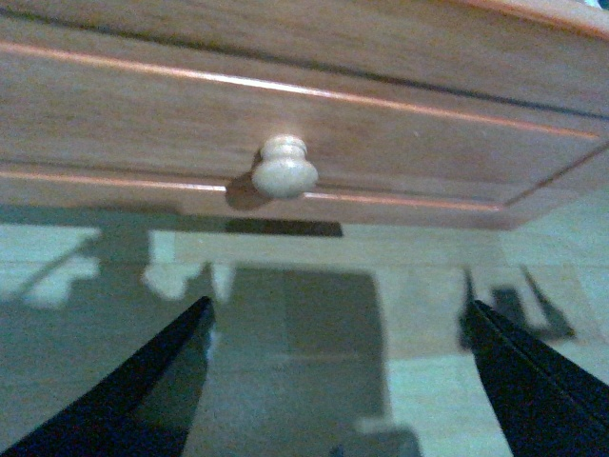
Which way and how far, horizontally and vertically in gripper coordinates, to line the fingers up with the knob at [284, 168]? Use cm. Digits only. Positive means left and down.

(1.6, -2.4)

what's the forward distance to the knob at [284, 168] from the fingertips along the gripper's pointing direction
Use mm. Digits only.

45

